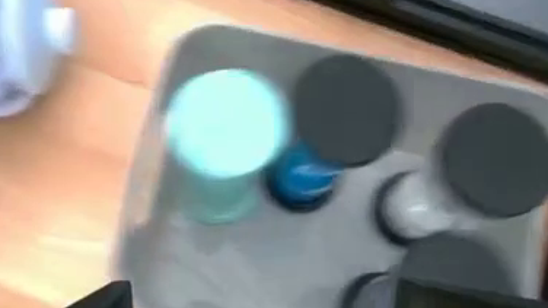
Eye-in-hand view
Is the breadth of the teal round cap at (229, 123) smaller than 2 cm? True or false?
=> False.
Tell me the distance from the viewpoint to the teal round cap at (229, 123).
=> It's about 18.2 cm away.
